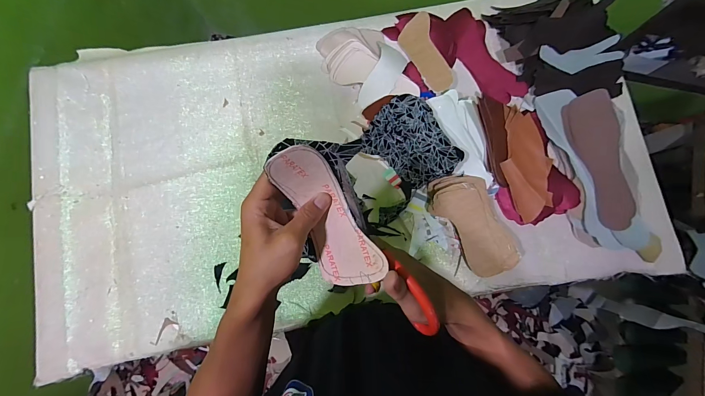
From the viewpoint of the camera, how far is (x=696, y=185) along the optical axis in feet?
2.400

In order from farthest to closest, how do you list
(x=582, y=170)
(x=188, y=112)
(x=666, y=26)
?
1. (x=666, y=26)
2. (x=188, y=112)
3. (x=582, y=170)

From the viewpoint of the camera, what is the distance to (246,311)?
0.288 meters

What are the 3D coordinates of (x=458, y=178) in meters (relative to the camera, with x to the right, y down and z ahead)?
(0.193, -0.035, 0.565)

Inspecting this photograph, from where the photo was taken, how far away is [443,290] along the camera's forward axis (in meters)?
0.318

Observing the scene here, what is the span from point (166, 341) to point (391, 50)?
698 mm

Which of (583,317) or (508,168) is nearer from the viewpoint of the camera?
(508,168)

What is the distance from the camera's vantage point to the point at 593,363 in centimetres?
116.3

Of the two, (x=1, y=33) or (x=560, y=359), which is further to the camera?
(x=560, y=359)

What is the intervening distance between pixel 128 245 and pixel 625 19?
141.9 cm

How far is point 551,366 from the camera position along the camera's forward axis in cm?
115.9

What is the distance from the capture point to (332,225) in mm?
315

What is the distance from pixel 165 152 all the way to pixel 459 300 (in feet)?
1.979

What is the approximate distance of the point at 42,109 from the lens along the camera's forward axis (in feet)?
2.011

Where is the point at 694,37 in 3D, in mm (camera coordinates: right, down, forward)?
(1078, -508, 981)

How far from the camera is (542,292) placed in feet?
3.695

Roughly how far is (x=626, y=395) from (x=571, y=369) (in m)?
0.193

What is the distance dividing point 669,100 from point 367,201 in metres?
1.284

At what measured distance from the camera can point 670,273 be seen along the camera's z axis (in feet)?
1.855

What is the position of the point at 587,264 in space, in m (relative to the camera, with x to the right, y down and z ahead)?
(0.439, 0.124, 0.580)

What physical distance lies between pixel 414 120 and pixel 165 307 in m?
0.578

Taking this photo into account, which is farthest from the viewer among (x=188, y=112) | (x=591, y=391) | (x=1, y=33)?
(x=591, y=391)
